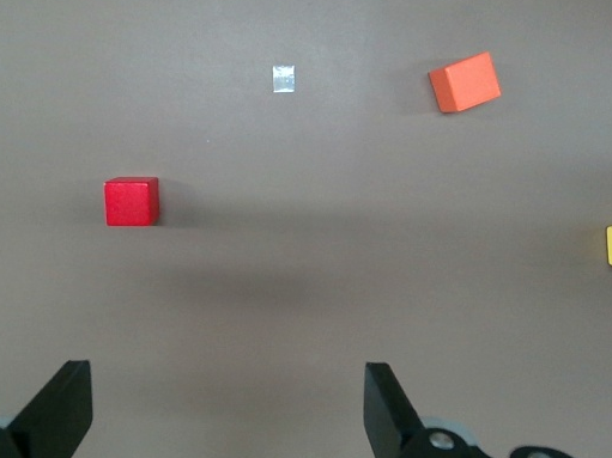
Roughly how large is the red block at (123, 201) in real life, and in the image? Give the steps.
Physical span ≈ 5.7 cm
Endpoints: (105, 201), (158, 201)
Apparent span = 158 - 105 = 53 px
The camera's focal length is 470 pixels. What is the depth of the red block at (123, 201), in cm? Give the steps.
Depth = focal length · physical span / apparent span = 470 · 5.7 / 53 = 50.5 cm
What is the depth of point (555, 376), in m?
0.599
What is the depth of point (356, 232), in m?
0.567
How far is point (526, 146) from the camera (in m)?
0.553
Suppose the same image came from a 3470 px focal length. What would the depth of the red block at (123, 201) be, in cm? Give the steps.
Depth = focal length · physical span / apparent span = 3470 · 5.7 / 53 = 373.2 cm
